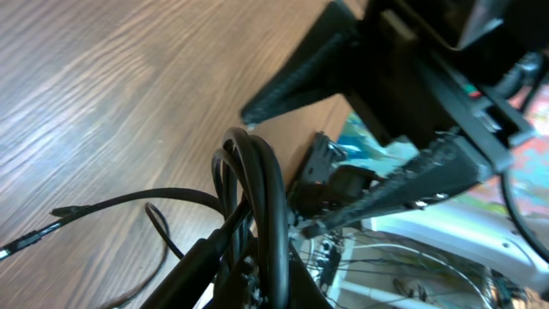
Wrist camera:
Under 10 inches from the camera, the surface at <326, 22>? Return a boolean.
True

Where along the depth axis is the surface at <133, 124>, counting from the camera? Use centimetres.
37.3 centimetres.

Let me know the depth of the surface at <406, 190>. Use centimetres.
11.8 centimetres.

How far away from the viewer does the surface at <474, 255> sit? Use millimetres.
311 millimetres.

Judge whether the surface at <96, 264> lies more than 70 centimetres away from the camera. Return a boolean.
False

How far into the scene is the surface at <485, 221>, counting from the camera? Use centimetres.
31.1 centimetres.

